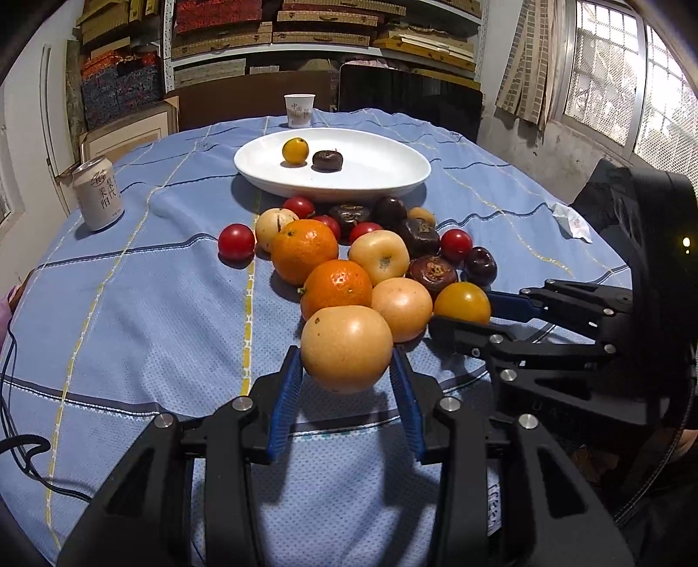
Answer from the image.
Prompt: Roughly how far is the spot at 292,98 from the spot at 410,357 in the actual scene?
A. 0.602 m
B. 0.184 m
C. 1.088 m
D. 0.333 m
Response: A.

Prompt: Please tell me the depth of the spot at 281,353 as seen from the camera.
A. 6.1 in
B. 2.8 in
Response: A.

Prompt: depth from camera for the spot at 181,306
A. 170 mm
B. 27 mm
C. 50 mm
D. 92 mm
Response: A.

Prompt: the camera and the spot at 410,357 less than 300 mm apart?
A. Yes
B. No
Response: A.

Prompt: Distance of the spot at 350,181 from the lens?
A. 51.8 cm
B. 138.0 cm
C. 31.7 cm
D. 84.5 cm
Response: C.

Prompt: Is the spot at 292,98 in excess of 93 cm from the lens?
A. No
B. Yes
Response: A.

